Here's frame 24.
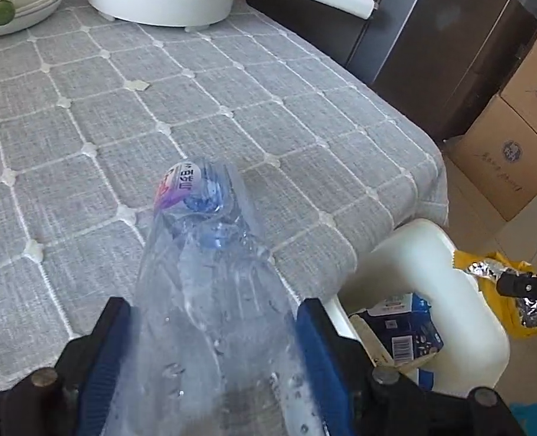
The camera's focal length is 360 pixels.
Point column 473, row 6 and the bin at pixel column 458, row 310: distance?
60.4 cm

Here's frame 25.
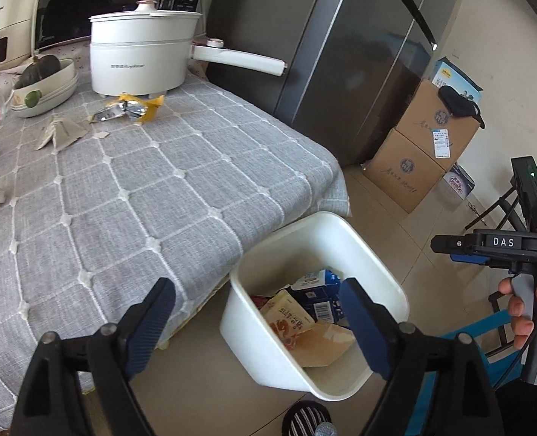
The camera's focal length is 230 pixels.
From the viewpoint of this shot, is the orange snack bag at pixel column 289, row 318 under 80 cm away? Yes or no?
yes

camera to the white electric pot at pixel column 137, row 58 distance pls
28.0 cm

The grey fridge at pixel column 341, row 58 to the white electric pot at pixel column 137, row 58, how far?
46.7 cm

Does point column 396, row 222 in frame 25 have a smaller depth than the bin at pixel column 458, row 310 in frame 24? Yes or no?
no

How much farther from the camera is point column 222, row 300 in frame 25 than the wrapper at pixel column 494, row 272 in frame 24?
19.3 cm

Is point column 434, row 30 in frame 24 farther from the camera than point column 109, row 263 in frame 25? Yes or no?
yes

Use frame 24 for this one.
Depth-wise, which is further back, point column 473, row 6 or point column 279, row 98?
point column 473, row 6

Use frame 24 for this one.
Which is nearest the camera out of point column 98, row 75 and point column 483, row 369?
point column 98, row 75

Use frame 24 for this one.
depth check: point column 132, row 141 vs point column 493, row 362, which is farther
point column 493, row 362

